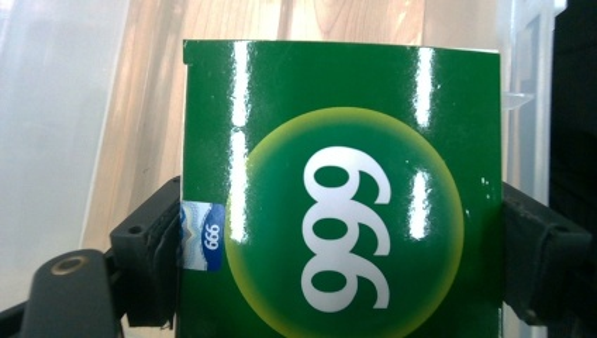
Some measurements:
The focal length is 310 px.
Checking: how far is the green box at (x=341, y=190) from my camera right now? Use meters. Answer in JSON. -> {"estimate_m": 0.072}
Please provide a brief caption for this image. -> Green box between gripper jaws
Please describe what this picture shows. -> A glossy green box printed with white numerals is positioned between the dark jaws of a gripper, above a wood-grain surface bordered by translucent plastic.
what is distance of the spot at (x=287, y=137) to the camera
Use meters. Answer in JSON. -> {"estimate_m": 0.073}
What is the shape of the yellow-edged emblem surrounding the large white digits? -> A circle
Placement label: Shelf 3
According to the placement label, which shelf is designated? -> Shelf 3
Depth reading at the spot at (x=152, y=231)? Use meters. Answer in JSON. -> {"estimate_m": 0.066}
